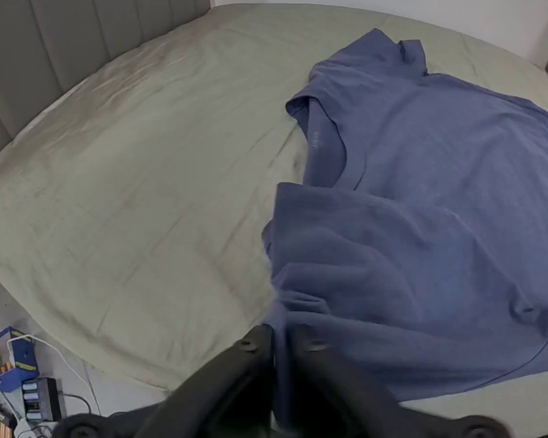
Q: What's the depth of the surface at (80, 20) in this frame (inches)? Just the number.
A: 15.7
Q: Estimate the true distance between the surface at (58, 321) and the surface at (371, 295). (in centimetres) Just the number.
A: 24.1
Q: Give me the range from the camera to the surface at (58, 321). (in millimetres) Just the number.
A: 168
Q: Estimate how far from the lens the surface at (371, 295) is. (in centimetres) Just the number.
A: 15.7
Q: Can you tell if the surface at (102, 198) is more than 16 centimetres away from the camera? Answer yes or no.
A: Yes.
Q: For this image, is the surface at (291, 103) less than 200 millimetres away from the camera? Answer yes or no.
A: No.
